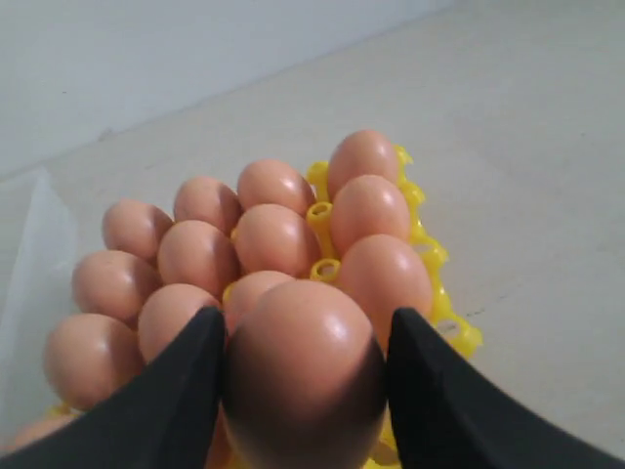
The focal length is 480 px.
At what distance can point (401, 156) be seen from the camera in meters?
0.31

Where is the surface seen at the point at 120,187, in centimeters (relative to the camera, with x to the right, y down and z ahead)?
(-18.8, -2.7, 47.9)

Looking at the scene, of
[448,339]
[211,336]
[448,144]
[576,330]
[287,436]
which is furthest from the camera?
[448,144]

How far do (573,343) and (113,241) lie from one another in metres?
0.26

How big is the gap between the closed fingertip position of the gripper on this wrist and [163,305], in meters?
0.13

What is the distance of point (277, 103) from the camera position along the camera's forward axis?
1.687ft

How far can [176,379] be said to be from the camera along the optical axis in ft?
0.27

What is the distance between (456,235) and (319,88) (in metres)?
0.27

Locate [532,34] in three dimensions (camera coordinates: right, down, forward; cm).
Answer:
(20.8, -16.9, 45.6)

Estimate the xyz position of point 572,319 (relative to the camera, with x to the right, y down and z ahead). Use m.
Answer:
(0.128, 0.051, 0.237)

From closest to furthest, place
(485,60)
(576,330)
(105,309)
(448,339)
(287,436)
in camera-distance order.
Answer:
(287,436)
(448,339)
(576,330)
(105,309)
(485,60)

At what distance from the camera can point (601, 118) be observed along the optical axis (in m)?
0.34

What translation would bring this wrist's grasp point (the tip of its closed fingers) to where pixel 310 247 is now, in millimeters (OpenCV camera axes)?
(0, -14, 139)

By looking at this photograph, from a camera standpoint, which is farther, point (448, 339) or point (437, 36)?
point (437, 36)

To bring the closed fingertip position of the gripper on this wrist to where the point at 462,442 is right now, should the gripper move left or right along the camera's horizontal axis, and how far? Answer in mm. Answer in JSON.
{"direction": "right", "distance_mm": 23}

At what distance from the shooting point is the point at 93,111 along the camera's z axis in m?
0.56

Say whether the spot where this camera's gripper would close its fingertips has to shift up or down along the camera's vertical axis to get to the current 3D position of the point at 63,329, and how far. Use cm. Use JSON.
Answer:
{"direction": "down", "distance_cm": 2.5}

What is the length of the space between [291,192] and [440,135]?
0.505 feet

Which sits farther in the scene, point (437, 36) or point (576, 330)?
point (437, 36)

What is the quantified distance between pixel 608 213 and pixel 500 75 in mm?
187

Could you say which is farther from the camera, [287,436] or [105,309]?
[105,309]

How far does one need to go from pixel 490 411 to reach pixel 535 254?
220 mm

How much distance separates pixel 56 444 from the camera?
66 millimetres

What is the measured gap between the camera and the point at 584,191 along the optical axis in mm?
295

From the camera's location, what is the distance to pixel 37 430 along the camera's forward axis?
0.651 feet

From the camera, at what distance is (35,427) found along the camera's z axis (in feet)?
0.66

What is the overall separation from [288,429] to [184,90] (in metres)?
0.54
